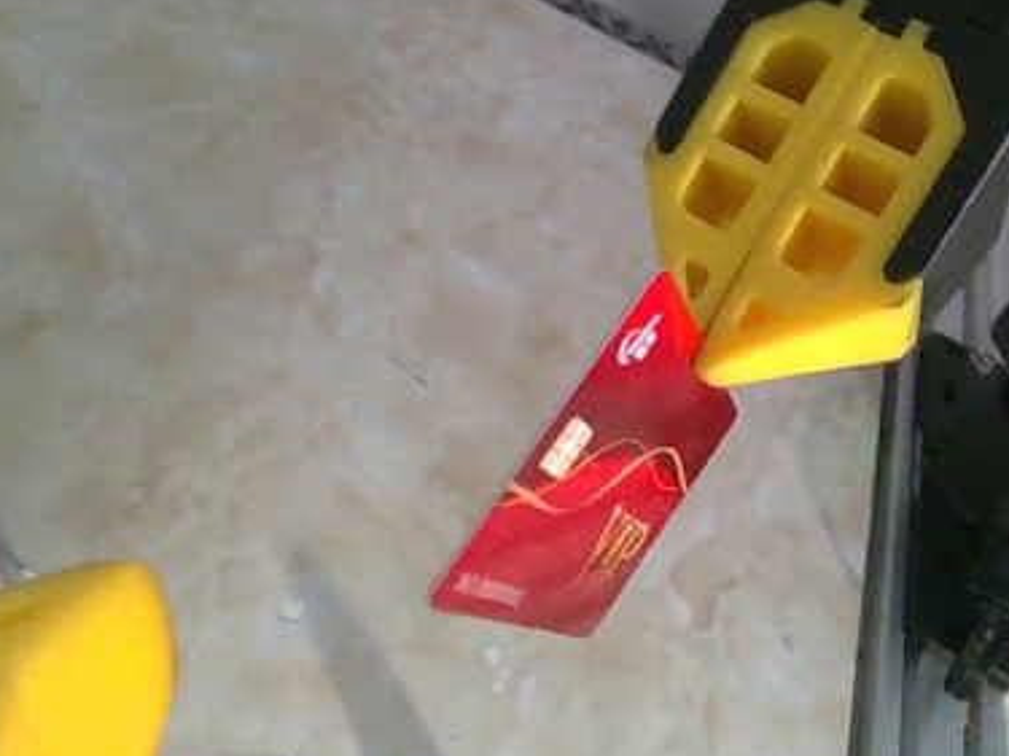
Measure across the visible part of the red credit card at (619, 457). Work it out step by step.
Real span ≈ 5.2 cm
Edge pixels: (506, 620), (699, 345)
Span in pixels = √((699 - 506)² + (620 - 345)²) = 336 px
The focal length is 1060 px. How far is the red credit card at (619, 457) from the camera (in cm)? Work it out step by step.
Depth = focal length × real span / span in pixels = 1060 × 5.2 / 336 = 16.4 cm
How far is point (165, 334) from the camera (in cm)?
42.5
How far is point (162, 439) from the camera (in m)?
0.39
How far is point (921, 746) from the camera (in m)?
0.42
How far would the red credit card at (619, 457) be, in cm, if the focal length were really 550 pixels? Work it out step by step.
Depth = focal length × real span / span in pixels = 550 × 5.2 / 336 = 8.5 cm
